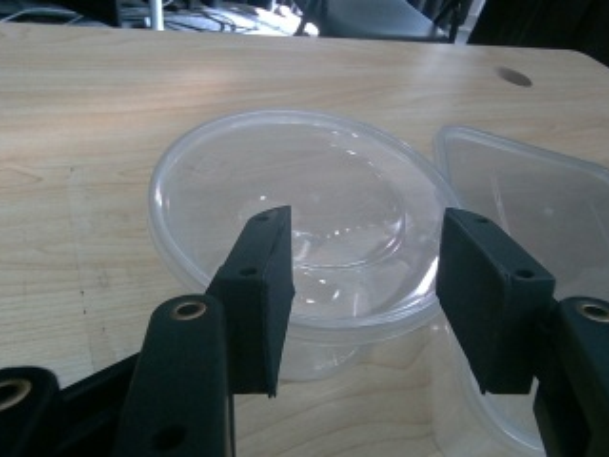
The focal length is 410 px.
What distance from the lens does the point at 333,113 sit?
13.17 inches

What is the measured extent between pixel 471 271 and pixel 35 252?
0.625 feet

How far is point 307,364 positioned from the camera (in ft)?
0.585

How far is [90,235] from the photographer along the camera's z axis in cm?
20.5

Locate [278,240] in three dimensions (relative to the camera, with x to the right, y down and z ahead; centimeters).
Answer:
(-0.6, 0.3, 9.2)

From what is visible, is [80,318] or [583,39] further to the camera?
[583,39]

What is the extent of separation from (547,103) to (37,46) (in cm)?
48.9

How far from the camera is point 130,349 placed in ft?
0.556

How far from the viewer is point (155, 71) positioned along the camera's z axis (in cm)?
32.5

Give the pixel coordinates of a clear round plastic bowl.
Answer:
[307, 208]

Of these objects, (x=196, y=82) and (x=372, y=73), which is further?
(x=372, y=73)

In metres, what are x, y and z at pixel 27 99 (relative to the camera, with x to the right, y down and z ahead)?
(-0.175, -0.081, 0.270)

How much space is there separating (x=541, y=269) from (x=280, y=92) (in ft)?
0.982

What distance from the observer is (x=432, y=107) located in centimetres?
37.9

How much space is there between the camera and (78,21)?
5.141 feet

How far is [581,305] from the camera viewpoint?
0.219 feet

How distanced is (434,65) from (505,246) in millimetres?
431

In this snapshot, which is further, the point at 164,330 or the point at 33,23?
the point at 33,23
